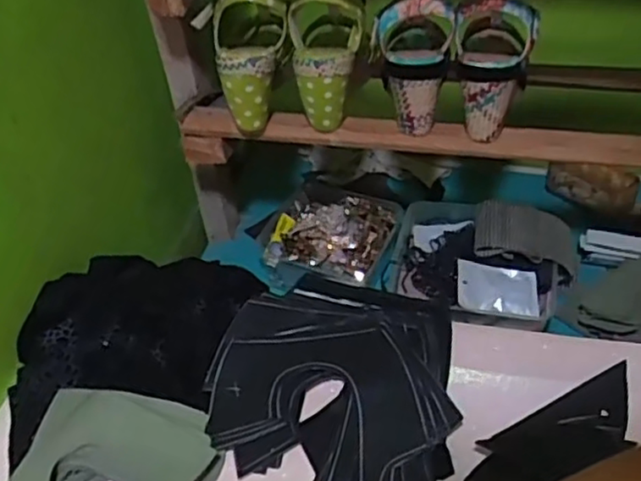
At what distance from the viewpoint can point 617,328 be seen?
2.548 feet

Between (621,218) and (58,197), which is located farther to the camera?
(621,218)

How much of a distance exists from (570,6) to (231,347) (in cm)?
62.9

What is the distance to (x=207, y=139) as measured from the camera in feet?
2.572

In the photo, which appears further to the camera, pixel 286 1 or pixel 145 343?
pixel 286 1

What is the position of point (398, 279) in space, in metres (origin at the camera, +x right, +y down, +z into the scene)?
(0.102, 0.052, 0.858)

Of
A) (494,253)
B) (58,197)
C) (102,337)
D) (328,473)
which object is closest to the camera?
(328,473)

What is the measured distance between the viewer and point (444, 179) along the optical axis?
1076mm

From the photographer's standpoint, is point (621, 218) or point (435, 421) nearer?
point (435, 421)

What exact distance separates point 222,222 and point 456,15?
45.2cm

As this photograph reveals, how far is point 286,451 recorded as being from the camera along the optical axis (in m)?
0.574

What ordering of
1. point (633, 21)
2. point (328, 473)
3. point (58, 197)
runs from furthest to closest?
point (633, 21)
point (58, 197)
point (328, 473)

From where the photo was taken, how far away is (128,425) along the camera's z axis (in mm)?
561

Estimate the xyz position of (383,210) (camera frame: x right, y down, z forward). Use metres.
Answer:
(0.088, -0.041, 0.917)

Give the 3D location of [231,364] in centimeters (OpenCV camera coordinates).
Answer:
(-8.1, 11.4, 60.9)

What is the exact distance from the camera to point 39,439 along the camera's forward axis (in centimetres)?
55.0

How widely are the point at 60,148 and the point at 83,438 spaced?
0.972ft

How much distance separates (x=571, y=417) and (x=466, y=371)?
0.100 metres

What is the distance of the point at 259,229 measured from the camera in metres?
0.995

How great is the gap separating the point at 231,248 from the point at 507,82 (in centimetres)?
47.2

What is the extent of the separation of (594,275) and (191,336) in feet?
1.903

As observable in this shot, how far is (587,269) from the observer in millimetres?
913

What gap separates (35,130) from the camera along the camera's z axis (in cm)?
64.3
